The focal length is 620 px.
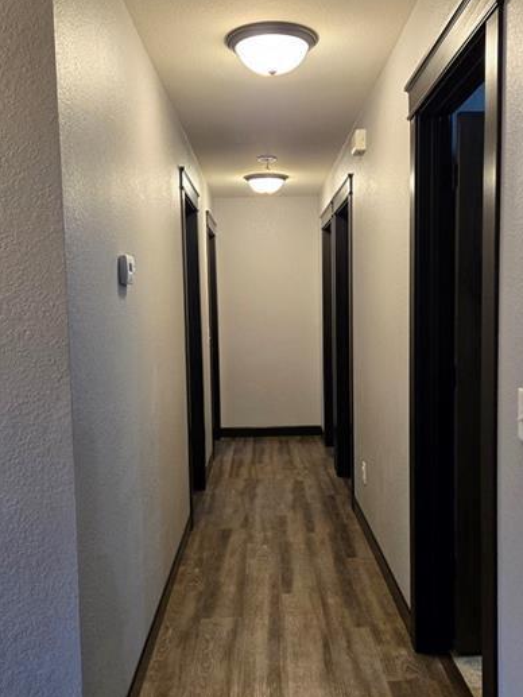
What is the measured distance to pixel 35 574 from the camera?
4.90 ft

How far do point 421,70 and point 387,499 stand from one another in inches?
72.6

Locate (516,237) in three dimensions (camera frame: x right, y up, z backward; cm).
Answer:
(56, 24, -137)

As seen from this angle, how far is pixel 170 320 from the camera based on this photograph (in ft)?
10.2

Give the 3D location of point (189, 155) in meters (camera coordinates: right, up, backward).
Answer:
(-0.47, 1.25, -4.07)

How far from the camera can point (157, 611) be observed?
2575 mm

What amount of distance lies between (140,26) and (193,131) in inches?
58.1

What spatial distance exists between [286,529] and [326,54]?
8.45 ft

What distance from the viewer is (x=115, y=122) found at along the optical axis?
2020mm

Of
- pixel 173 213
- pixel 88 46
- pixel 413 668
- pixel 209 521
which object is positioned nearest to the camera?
pixel 88 46

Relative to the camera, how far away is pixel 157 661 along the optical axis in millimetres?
2365

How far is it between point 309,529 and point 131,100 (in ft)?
8.43

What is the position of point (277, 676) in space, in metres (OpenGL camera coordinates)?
(0.06, -1.19, -2.24)

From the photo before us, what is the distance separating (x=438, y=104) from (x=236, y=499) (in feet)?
9.95

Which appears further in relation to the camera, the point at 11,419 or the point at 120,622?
the point at 120,622

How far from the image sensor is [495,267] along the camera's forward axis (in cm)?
148

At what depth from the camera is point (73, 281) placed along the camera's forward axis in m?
1.51

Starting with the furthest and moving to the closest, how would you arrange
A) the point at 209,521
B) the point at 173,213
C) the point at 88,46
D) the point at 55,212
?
the point at 209,521 → the point at 173,213 → the point at 88,46 → the point at 55,212

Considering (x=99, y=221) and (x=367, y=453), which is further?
(x=367, y=453)

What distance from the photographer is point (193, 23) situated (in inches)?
92.6

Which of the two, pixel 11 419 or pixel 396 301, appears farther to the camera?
pixel 396 301

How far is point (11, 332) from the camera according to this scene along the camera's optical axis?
4.77ft

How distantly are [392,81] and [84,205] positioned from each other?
1626 mm
